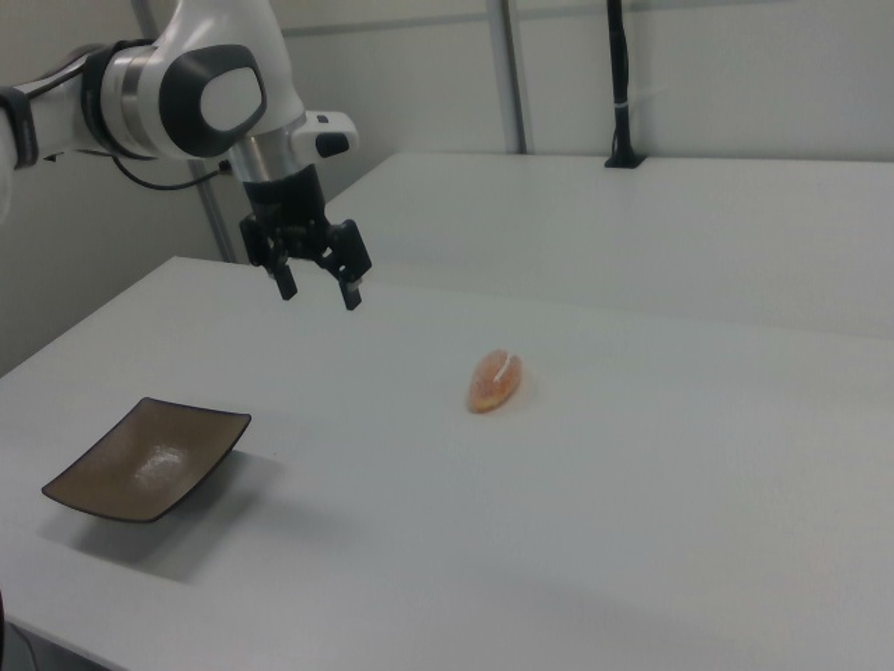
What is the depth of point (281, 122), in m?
0.803
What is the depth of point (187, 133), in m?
0.709
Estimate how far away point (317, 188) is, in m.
0.869
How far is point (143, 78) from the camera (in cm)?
70.2
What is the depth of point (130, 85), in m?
0.708
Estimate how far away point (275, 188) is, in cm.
83.9
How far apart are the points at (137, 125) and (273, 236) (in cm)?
22.3
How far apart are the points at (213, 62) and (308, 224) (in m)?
0.207
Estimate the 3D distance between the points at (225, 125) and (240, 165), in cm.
9.8
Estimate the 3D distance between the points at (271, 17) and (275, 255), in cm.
25.1
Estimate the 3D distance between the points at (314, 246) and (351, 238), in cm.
4.4
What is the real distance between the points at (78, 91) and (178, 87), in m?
0.110
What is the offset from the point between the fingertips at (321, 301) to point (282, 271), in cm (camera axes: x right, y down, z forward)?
-4.5, -3.3, 0.2
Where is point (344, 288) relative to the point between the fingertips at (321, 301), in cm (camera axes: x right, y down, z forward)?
3.1, -1.2, -4.8
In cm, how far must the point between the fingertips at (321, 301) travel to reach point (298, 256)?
6.7
